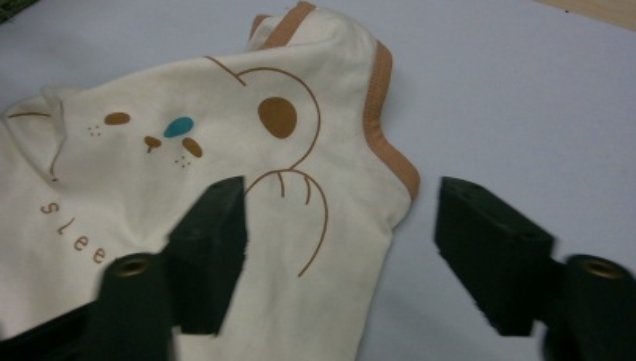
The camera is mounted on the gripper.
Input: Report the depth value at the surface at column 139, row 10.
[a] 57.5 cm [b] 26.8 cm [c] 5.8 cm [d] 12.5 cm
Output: [b] 26.8 cm
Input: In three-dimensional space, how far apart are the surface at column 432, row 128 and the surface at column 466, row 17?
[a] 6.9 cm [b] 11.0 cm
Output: [b] 11.0 cm
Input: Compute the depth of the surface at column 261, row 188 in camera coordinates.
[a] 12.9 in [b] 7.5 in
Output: [b] 7.5 in
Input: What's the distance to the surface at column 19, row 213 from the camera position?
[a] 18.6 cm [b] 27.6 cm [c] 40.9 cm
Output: [a] 18.6 cm
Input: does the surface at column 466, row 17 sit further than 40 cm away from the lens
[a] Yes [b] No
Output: [b] No
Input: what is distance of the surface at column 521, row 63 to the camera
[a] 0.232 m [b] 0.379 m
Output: [a] 0.232 m
